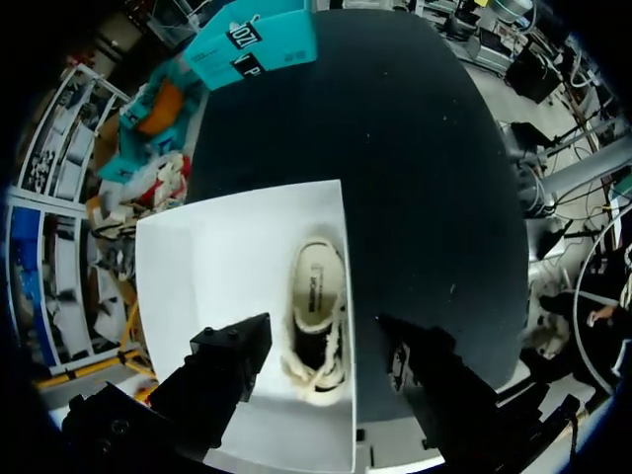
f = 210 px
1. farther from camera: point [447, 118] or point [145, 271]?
Point [447, 118].
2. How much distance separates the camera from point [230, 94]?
Roughly 37.7 cm.
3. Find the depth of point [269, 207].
Roughly 24.2 cm.
